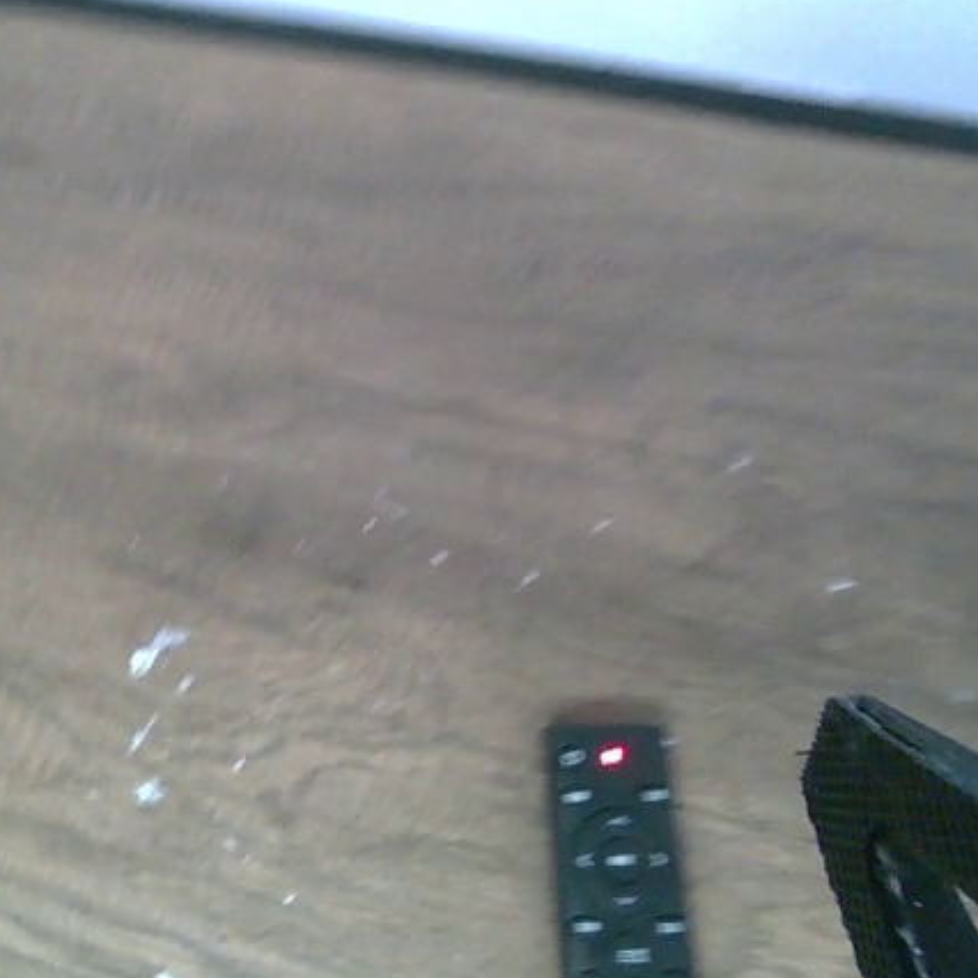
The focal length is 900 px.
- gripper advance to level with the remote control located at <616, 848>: 12 centimeters
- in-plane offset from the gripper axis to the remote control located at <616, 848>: 7 centimeters right, 16 centimeters down
